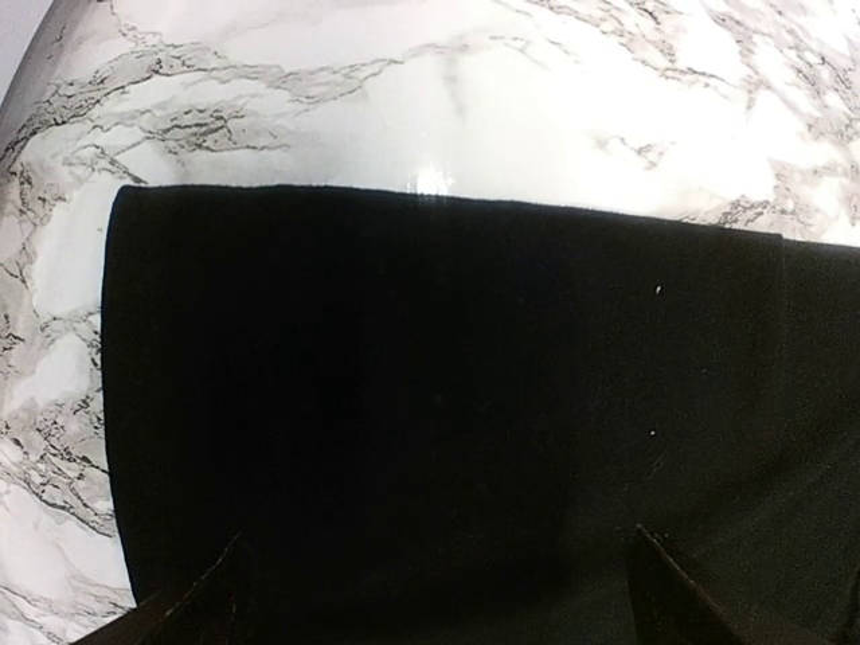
> Is the fingertip distance to the black cloth seen at column 437, row 399 shorter than 3 cm?
A) No
B) Yes
A
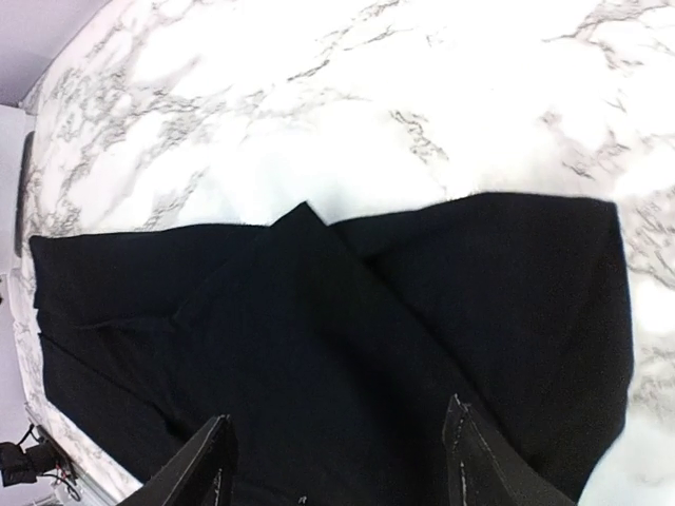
> Is the fingertip distance to the black garment seen at column 335, row 336 shorter than 20 cm?
A) No
B) Yes
B
